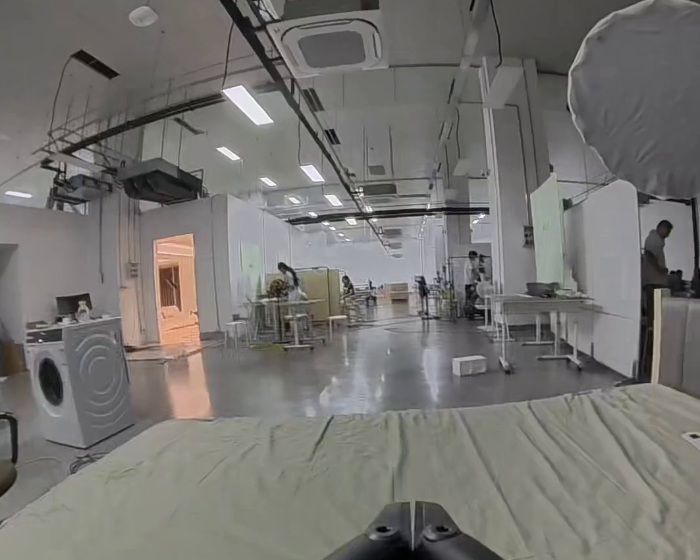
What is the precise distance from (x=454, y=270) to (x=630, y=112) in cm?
683.3

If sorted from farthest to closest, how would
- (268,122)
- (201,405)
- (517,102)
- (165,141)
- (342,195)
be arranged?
(342,195) → (165,141) → (517,102) → (268,122) → (201,405)

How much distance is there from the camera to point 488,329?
20.107ft

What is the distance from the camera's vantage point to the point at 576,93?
1179 millimetres

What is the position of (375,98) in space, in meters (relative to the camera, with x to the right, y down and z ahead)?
(0.412, -3.911, 7.536)

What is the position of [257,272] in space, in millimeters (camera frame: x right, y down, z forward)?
(-2033, -206, 8141)

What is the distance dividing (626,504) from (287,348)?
18.372 ft

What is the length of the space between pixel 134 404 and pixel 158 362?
2.408 meters

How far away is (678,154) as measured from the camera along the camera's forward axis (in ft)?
3.383

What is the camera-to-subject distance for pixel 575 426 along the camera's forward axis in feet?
2.889

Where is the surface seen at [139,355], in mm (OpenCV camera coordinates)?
(-3874, 1198, 6134)

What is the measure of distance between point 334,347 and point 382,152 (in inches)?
200.19

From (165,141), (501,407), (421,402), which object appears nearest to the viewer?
(501,407)

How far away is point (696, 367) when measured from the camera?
0.868 metres

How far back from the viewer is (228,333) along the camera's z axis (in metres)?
7.015

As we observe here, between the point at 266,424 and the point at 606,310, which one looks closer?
the point at 266,424

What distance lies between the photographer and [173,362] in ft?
17.979

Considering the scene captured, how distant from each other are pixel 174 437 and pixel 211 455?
25.1 cm

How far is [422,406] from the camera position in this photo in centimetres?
270.0

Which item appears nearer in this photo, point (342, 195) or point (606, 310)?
point (606, 310)

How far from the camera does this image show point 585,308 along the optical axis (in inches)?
128.90

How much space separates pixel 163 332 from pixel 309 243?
3.641 meters

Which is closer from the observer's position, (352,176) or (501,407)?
(501,407)
